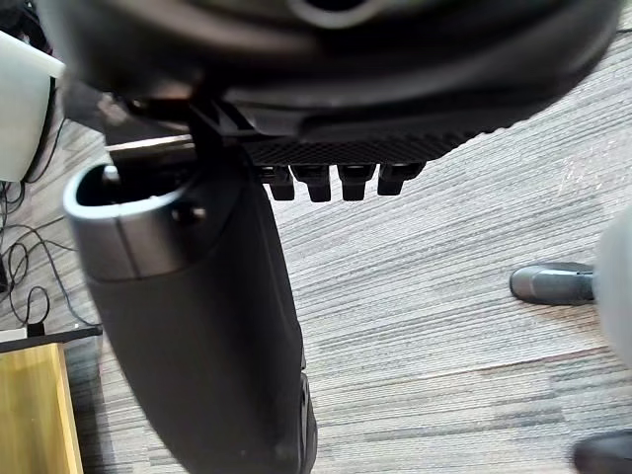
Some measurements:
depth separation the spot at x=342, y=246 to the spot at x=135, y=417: 20 centimeters
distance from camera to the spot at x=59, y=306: 99 centimeters
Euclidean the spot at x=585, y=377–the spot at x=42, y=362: 121 centimeters
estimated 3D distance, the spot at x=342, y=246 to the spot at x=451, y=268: 21 centimeters
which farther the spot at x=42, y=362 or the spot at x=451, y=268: the spot at x=42, y=362
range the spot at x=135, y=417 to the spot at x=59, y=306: 48 centimeters
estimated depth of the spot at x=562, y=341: 47 centimeters
